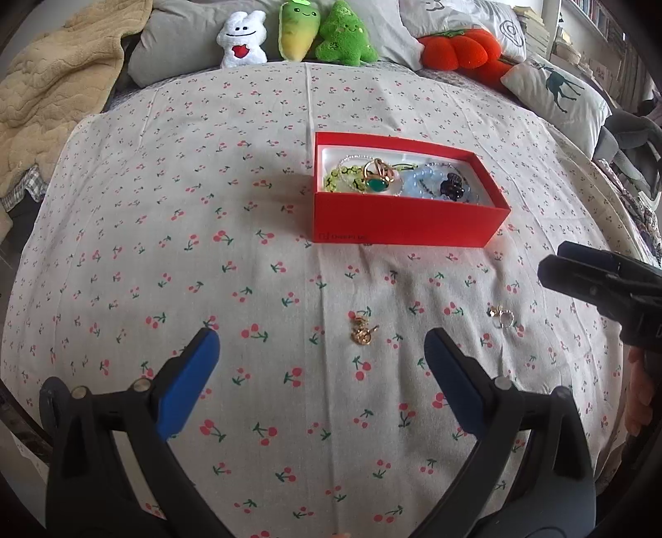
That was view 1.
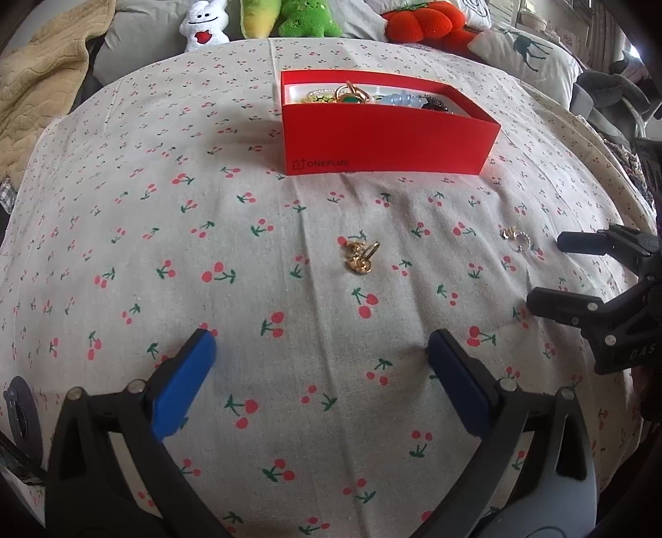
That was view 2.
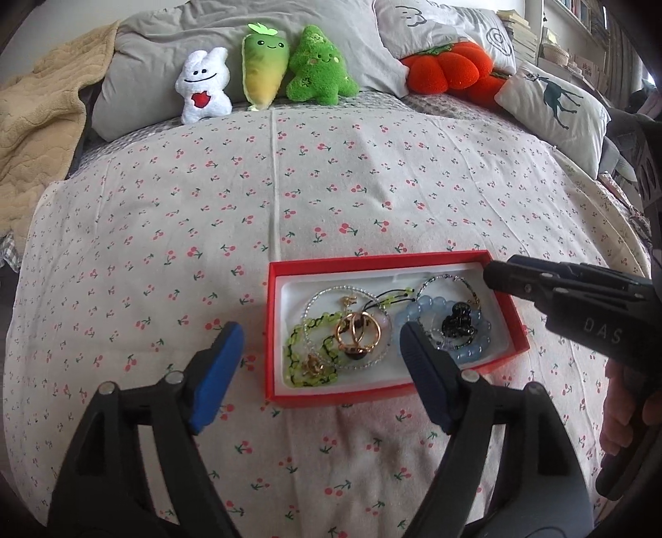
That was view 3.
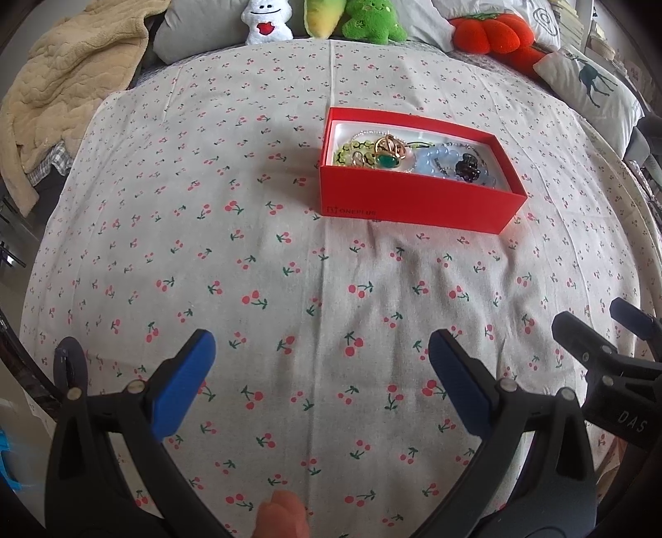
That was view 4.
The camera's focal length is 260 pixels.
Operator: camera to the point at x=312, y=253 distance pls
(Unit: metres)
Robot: 0.193
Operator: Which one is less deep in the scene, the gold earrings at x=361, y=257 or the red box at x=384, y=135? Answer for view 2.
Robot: gold earrings
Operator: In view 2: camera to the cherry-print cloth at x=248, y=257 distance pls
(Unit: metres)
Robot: 0.130
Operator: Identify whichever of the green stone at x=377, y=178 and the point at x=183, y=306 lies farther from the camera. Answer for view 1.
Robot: green stone at x=377, y=178
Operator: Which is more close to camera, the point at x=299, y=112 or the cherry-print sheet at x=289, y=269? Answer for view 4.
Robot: cherry-print sheet at x=289, y=269
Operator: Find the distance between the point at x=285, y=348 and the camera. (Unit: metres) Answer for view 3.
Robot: 0.150
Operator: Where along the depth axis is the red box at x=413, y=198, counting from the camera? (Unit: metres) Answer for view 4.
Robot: 0.184
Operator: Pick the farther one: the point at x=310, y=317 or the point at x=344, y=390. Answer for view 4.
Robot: point at x=310, y=317
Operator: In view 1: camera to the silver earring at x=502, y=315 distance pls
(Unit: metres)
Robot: 0.178
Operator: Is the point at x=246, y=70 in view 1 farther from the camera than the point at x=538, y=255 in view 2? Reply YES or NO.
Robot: YES
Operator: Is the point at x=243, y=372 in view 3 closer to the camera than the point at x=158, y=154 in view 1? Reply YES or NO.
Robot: YES
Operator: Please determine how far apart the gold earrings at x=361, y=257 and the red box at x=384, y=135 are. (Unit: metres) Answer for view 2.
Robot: 0.090
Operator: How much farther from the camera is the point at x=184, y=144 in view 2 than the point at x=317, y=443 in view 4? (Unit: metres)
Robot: 0.064
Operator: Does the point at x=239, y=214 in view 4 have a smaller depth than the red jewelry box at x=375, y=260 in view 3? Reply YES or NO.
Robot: NO
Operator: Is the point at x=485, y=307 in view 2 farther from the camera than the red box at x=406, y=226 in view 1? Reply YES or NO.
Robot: NO
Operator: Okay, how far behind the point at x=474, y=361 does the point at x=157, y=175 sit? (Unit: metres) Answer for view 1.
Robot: 0.185
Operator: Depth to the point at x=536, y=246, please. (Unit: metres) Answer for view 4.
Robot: 0.188
